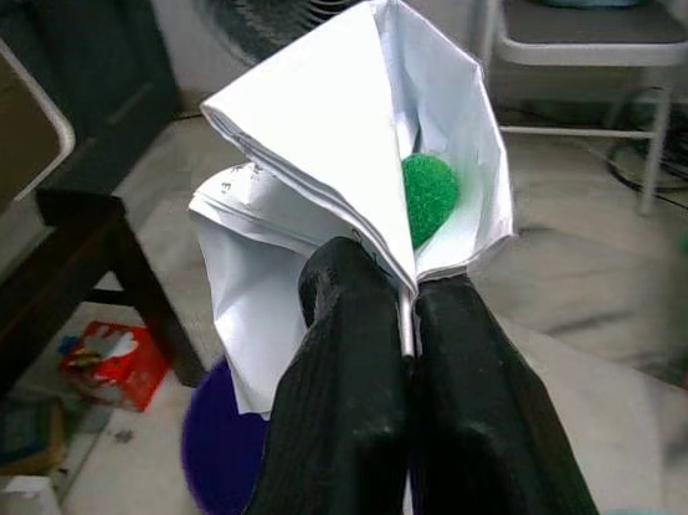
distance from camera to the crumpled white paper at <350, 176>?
8.6cm
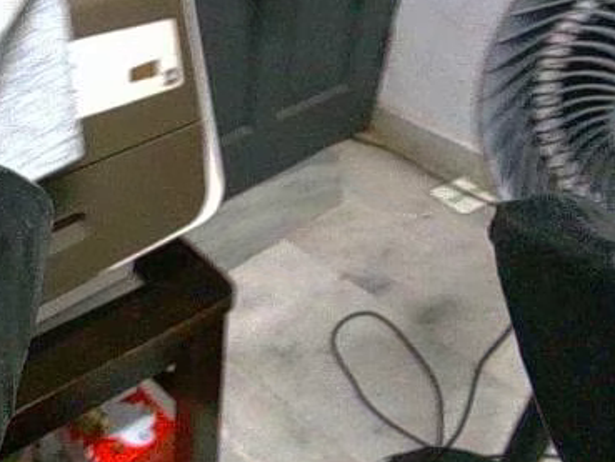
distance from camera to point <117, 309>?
59.6cm
